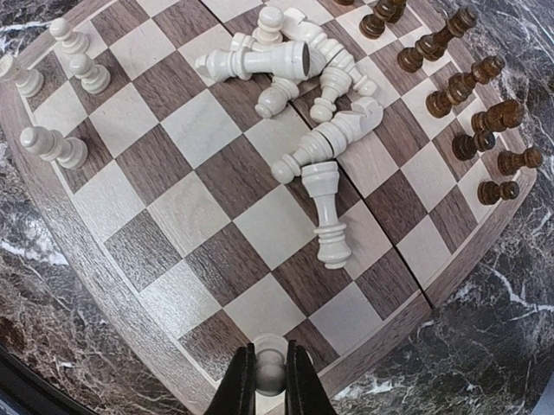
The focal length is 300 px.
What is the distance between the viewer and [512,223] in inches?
7.34

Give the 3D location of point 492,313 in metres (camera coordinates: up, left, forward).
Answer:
(-0.085, -0.181, 0.182)

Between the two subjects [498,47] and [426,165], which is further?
[498,47]

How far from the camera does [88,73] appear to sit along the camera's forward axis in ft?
0.381

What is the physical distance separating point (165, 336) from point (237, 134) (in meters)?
0.107

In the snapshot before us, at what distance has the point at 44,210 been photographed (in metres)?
0.130

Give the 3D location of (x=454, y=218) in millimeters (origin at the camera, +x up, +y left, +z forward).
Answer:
(-6, -109, 151)

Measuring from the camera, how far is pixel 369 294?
144mm

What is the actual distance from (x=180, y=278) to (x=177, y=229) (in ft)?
0.078

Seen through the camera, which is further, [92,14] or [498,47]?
[498,47]

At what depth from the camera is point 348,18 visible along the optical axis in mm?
150

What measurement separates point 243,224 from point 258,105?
5.6 centimetres

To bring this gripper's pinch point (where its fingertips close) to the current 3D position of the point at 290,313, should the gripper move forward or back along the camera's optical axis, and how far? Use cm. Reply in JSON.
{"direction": "forward", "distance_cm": 4.7}

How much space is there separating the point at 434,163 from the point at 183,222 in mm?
140

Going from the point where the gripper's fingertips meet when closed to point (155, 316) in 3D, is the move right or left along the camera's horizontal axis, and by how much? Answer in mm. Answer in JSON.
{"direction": "left", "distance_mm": 57}

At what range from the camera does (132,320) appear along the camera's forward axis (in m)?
0.133

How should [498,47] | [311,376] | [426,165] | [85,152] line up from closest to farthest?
[311,376] < [85,152] < [426,165] < [498,47]

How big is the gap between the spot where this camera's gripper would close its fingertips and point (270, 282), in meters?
0.049

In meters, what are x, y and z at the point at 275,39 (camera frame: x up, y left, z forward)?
(0.085, -0.003, 0.133)

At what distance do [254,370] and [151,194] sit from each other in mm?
96

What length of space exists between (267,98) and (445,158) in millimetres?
109

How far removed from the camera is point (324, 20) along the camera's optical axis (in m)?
0.148

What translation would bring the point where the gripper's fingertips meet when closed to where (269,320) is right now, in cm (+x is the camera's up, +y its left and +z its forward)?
(-0.3, 0.0, 4.5)

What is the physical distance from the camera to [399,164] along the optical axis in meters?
0.149

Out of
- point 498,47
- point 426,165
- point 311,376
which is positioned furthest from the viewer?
point 498,47

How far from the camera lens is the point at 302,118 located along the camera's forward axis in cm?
14.5

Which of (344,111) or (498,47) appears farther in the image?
(498,47)
